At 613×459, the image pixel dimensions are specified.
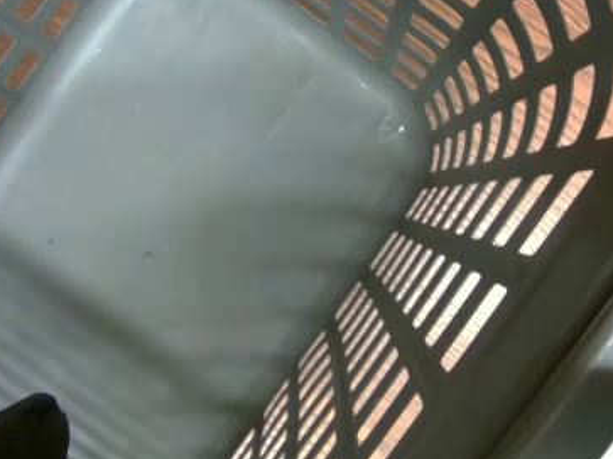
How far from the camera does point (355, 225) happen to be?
34.6 cm

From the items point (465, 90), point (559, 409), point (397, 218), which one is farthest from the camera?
point (397, 218)

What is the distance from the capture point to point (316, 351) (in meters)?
0.321

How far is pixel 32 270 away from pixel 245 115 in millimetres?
166

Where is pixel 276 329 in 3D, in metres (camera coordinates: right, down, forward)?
(-0.018, 0.064, 0.351)

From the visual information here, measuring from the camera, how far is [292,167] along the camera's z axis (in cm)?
34.9

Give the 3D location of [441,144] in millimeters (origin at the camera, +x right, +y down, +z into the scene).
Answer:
(79, -49, 312)

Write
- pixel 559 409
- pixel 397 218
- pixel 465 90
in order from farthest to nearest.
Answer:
pixel 397 218 > pixel 465 90 > pixel 559 409

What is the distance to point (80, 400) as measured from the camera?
36.0 centimetres

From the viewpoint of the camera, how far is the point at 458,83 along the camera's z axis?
0.265m

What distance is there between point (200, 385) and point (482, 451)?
0.914 feet

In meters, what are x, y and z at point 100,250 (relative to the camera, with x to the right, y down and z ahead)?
(-0.128, 0.013, 0.359)

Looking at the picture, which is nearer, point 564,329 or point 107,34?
point 564,329

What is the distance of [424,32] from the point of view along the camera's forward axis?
0.260 metres

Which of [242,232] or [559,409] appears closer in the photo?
[559,409]

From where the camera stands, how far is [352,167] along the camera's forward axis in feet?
1.135

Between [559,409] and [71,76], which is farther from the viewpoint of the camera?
[71,76]

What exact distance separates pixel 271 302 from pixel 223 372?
5.4 cm

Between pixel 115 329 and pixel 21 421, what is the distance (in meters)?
0.283

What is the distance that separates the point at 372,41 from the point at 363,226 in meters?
0.111

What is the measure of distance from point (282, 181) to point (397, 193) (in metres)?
0.073

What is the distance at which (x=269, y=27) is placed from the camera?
1.143ft

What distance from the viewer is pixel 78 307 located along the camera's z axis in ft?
1.181
